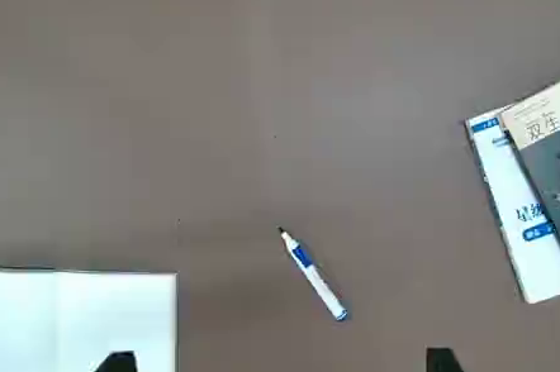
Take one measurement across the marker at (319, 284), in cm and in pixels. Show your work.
Real size ~ 13.8 cm
Opposite edges: (279, 226), (343, 319)
Size in the image = sqrt((343 - 279)**2 + (319 - 226)**2) = 113 px
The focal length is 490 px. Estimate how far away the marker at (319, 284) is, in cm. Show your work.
Distance from the camera = focal length * real size / size in the image = 490 * 13.8 / 113 = 59.8 cm
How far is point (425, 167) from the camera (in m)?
0.601
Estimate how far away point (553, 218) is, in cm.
58.2
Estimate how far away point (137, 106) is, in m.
0.601
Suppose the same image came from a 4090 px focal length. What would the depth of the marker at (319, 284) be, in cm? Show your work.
Distance from the camera = focal length * real size / size in the image = 4090 * 13.8 / 113 = 499.5 cm
